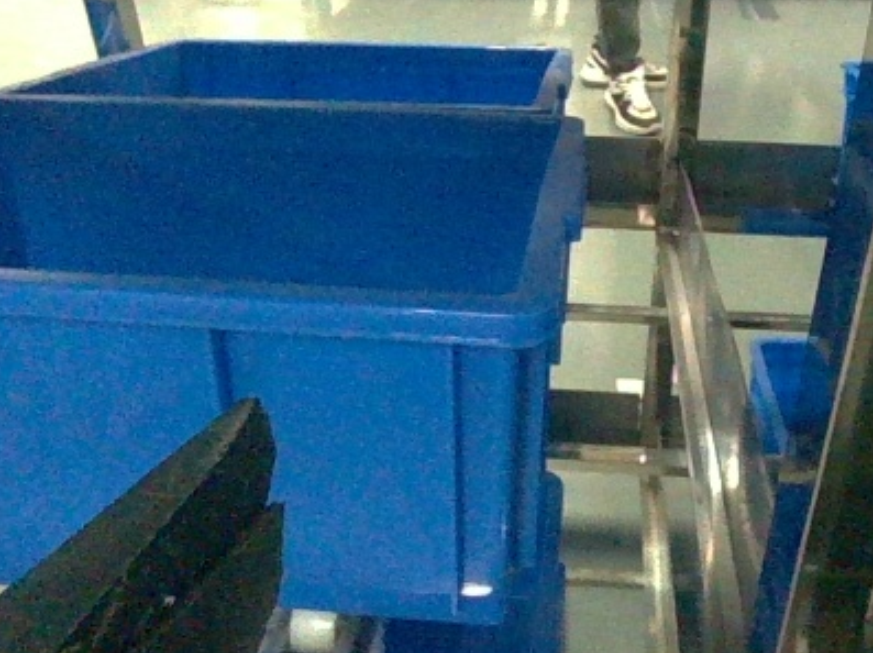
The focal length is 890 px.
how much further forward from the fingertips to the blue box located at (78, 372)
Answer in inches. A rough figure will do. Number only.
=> 8
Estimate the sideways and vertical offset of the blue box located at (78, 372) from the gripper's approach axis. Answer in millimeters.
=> 212 left / 179 down
